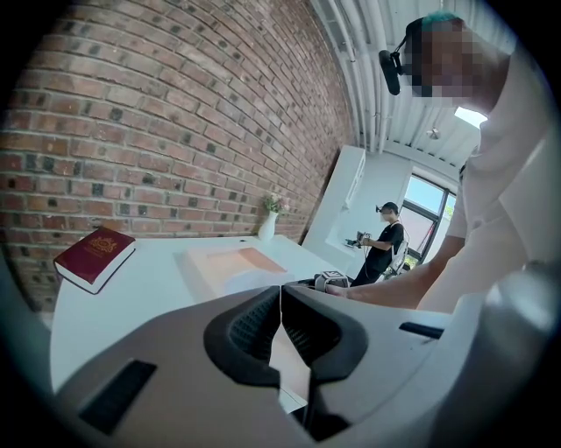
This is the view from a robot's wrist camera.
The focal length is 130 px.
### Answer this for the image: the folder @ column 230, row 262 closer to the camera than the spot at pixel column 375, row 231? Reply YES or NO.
YES

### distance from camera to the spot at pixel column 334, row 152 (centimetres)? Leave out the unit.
150.3

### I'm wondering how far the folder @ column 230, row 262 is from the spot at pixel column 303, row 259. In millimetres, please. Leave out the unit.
520

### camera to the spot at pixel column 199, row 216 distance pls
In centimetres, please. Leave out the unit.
57.4

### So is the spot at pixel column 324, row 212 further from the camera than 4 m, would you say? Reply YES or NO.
NO

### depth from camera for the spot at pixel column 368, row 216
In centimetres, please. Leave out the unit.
244.4

